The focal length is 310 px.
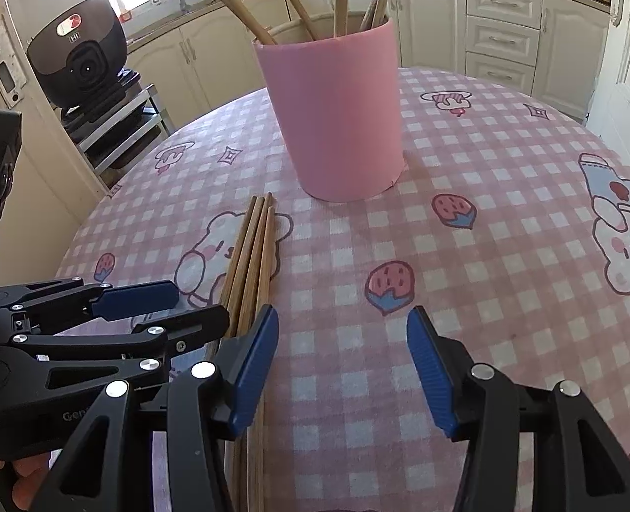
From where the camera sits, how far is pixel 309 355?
14.7 centimetres

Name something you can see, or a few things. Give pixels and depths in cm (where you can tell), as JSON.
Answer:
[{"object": "black appliance", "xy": [82, 55]}, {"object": "pink cup", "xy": [342, 120], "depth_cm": 15.1}]

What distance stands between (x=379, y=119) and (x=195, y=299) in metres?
0.153

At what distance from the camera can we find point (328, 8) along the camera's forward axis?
58.26 inches

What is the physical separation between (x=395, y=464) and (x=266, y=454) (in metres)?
0.058

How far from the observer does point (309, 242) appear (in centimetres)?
18.9

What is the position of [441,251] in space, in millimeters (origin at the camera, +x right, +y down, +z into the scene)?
(71, -2, 163)

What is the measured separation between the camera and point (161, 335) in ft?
0.347

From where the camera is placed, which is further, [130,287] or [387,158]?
[387,158]

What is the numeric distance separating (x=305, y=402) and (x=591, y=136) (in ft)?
1.058

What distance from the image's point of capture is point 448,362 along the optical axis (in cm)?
8.1

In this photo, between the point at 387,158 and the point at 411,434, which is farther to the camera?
the point at 387,158

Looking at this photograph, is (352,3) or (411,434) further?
(352,3)

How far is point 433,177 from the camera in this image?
7.79 inches

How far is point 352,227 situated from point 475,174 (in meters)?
0.097

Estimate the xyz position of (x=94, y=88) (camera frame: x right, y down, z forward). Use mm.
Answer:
(-599, -420, 569)

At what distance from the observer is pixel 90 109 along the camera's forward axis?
0.602 metres

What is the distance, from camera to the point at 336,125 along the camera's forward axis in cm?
15.5
